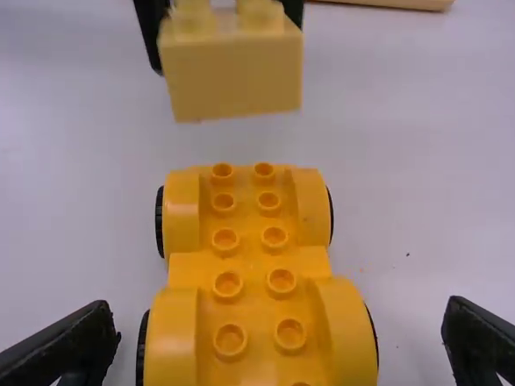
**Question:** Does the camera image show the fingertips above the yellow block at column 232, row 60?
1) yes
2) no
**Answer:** 2

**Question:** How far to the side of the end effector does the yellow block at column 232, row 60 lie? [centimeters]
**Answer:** 1.1 cm to the left

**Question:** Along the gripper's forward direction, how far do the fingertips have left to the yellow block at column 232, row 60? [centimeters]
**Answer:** 1.1 cm

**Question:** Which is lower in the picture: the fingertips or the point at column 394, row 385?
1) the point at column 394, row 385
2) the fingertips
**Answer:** 1

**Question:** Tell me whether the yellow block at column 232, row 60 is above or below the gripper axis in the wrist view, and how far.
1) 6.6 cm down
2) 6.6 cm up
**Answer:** 2

